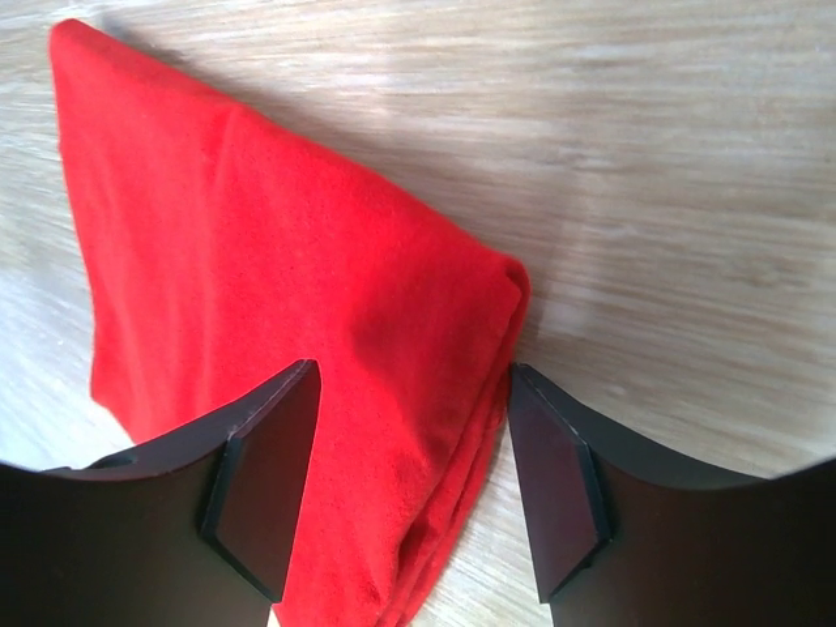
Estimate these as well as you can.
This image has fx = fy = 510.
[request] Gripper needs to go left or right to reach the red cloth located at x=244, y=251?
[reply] left
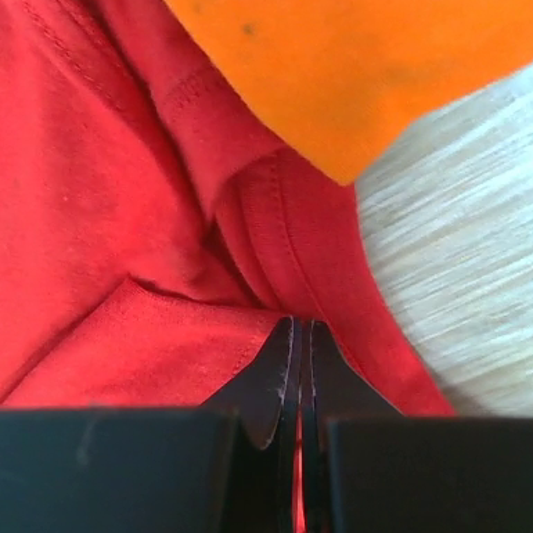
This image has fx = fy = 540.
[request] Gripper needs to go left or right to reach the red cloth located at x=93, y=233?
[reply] left
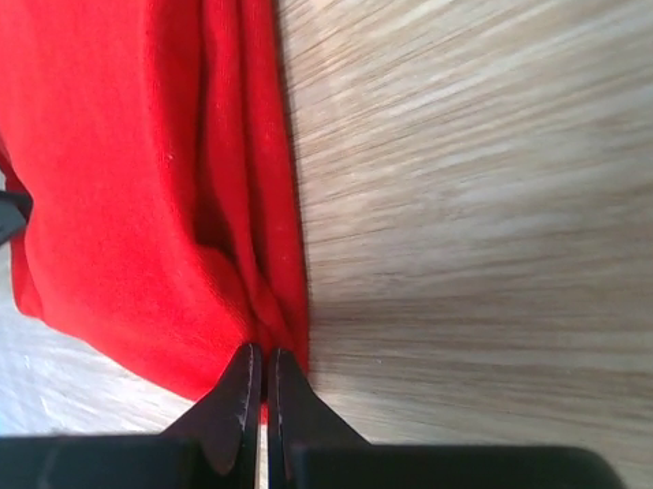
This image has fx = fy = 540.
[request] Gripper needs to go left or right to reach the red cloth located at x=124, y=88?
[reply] left
